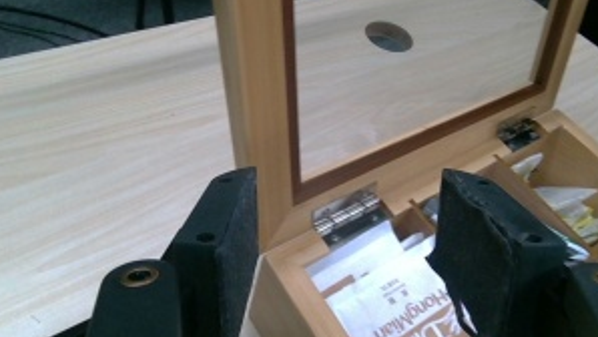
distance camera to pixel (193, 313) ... 0.075 m
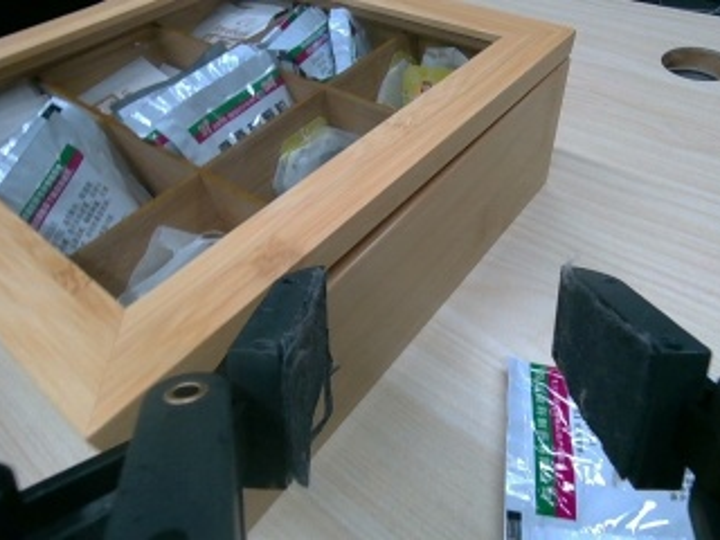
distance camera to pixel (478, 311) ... 0.221 m
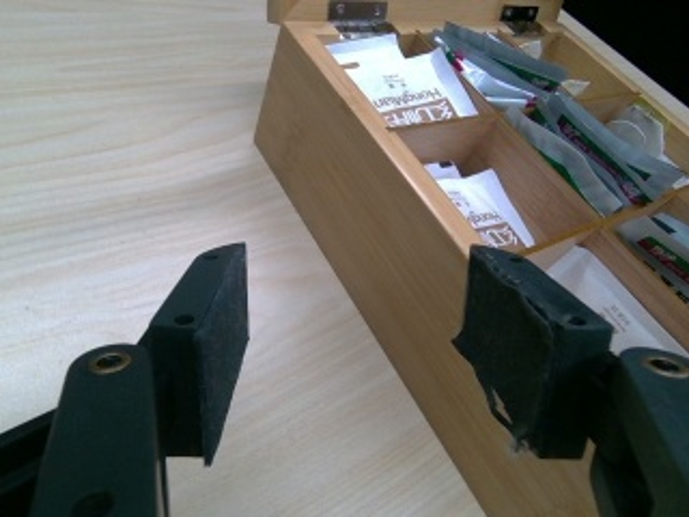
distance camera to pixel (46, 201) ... 0.204 m
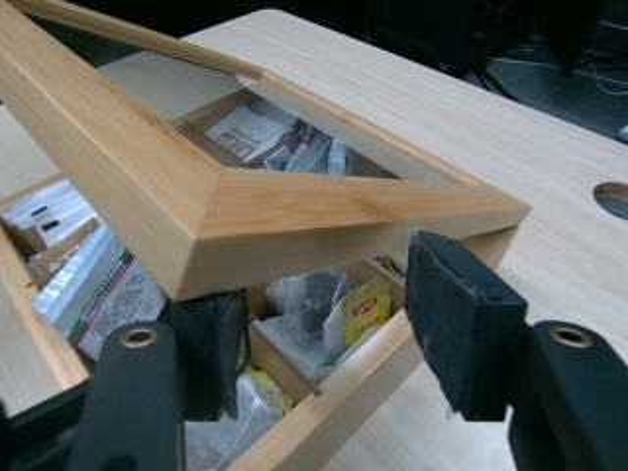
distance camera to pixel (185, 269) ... 0.067 m
